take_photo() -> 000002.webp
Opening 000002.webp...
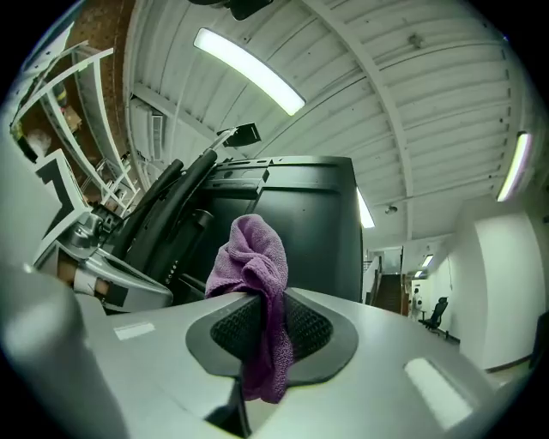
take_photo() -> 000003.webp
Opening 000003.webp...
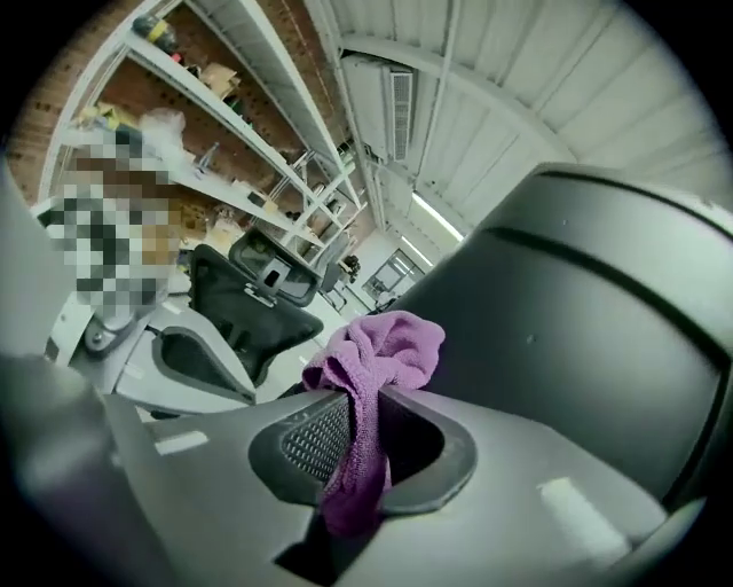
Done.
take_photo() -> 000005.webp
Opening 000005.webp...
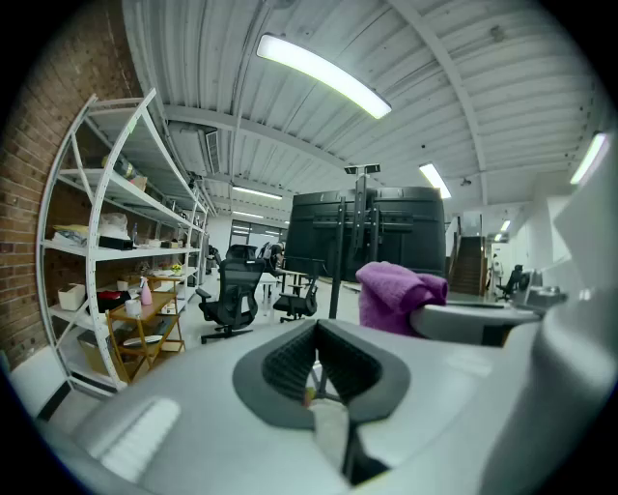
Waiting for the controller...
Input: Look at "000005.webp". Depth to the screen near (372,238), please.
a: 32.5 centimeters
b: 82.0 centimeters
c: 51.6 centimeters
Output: b
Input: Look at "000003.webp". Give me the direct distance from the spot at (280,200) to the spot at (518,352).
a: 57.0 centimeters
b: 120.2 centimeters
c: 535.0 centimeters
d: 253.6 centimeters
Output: d
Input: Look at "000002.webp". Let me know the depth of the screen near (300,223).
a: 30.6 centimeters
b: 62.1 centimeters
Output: a
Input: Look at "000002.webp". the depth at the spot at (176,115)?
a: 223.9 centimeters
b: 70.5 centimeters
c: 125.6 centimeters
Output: c
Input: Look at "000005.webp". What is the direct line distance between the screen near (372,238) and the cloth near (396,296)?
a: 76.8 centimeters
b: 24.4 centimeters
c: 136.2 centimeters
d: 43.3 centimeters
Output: a
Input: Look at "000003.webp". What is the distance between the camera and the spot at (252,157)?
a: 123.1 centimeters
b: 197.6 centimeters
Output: a
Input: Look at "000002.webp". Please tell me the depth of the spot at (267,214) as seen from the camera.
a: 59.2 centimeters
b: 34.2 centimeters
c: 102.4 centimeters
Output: b
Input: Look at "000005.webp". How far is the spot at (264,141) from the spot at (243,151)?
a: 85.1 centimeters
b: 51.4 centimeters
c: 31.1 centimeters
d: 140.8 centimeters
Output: b
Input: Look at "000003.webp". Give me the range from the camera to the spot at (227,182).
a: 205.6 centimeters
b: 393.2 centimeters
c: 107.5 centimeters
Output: c
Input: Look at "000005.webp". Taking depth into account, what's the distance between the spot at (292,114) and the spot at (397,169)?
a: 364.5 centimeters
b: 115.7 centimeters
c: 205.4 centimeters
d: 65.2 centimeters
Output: c
